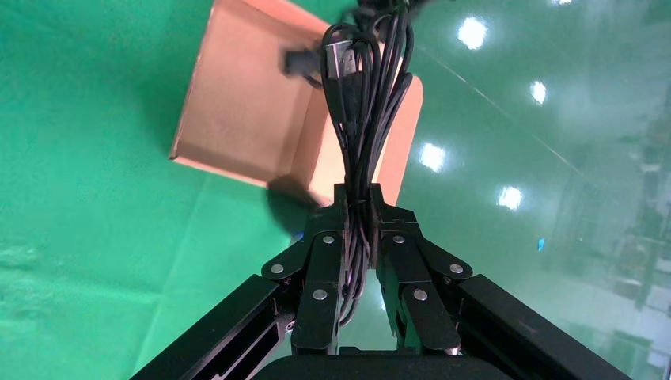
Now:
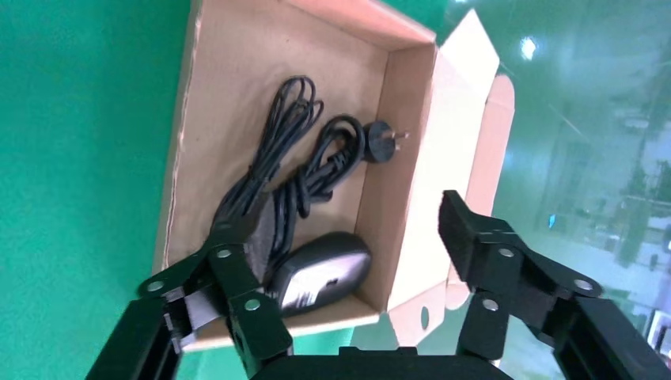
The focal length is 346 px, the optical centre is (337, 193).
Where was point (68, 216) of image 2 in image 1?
[134, 101]
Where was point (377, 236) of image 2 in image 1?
[304, 151]
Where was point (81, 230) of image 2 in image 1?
[139, 109]
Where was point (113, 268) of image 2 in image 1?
[151, 133]
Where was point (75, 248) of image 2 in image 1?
[135, 118]
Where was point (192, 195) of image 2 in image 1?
[194, 104]
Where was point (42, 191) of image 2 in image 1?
[125, 87]
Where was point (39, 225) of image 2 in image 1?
[121, 102]
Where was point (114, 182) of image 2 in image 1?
[156, 89]
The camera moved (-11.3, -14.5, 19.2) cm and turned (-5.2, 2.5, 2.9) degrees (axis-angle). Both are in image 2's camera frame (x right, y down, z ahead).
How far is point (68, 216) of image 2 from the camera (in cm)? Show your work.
Same point in image 1: (134, 101)
Lens distortion: small
With the camera's turn undone = (134, 101) rotated by (5.2, -2.5, -2.9) degrees = (101, 75)
Shift in y = 75 − 216 = -141 px
Pixels from centre = 75 − 193 = -118 px
Depth = (focal length × move down − pixels from centre × move ahead) / shift = (346 × (-14.5) − (-118) × 19.2) / (-141) = (-5017 − (-2265.6)) / (-141) = -2751.4 / (-141) = 19.5 cm
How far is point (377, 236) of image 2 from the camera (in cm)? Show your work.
Same point in image 1: (304, 151)
Lens distortion: small
With the camera's turn undone = (304, 151) rotated by (5.2, -2.5, -2.9) degrees = (285, 121)
Shift in y = 121 − 236 = -115 px
Pixels from centre = 121 − 193 = -72 px
Depth = (focal length × move down − pixels from centre × move ahead) / shift = (346 × (-14.5) − (-72) × 19.2) / (-115) = (-5017 − (-1382.4)) / (-115) = -3634.6 / (-115) = 31.6 cm
